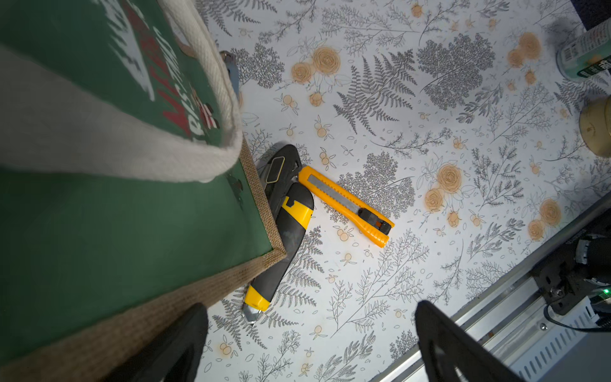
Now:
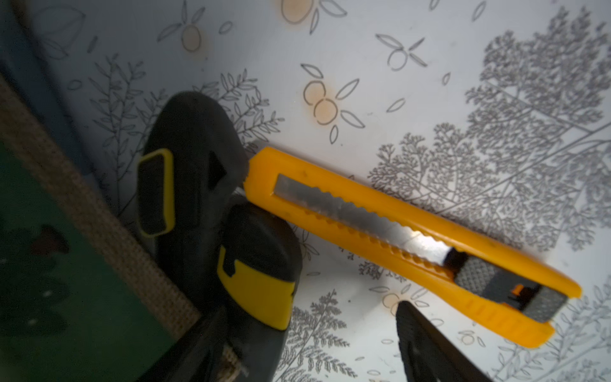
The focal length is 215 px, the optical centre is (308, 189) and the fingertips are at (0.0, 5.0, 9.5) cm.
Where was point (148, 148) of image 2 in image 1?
[277, 155]
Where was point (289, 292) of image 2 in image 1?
[310, 213]
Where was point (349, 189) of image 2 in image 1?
[331, 182]
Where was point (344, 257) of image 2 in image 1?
[325, 211]
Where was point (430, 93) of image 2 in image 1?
[354, 163]
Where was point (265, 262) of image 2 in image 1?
[303, 201]
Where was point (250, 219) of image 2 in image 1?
[299, 186]
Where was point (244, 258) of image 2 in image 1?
[296, 199]
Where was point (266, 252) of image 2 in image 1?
[304, 198]
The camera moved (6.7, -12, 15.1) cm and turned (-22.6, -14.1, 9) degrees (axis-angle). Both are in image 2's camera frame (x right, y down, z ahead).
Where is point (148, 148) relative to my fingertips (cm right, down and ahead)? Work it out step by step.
In image 1: (277, 155)
Lens distortion: small
With the camera's turn undone = (277, 155) rotated by (22.6, 14.1, -9) degrees = (317, 60)
Shift in x = 317 - 148 = 169 px
Pixels from centre = 317 - 308 = 9 px
Depth = (focal length * move right - pixels from centre * move ahead) / shift = (215 * 6.7 - 9 * 15.1) / 169 = (1440.5 - 135.9) / 169 = 1304.6 / 169 = 7.7 cm
Right of the camera = (x - centre x) * depth / focal length = (148 - 308) * 7.7 / 215 = -5.7 cm
Down from the camera = (y - centre y) * depth / focal length = (148 - 189) * 7.7 / 215 = -1.5 cm
From the fingertips = (right, down, depth) - fingertips = (-5.7, -1.5, 7.7) - (0.0, 5.0, 9.5) = (-5.7, -6.5, -1.8) cm
Between the fingers? no
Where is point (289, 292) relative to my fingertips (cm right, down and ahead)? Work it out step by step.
In image 1: (310, 213)
Lens distortion: small
With the camera's turn undone = (310, 213) rotated by (22.6, 14.1, -9) degrees = (363, 120)
Shift in y = 120 - 292 = -172 px
Pixels from centre = 120 - 189 = -69 px
Depth = (focal length * move down - pixels from centre * move ahead) / shift = (215 * (-12) - (-69) * 15.1) / (-172) = (-2580 - (-1041.9)) / (-172) = -1538.1 / (-172) = 8.9 cm
Right of the camera ~ -0.8 cm
Down from the camera ~ 4.0 cm
From the fingertips = (right, down, depth) - fingertips = (-0.8, 4.0, 8.9) - (0.0, 5.0, 9.5) = (-0.8, -1.0, -0.6) cm
Between the fingers? maybe
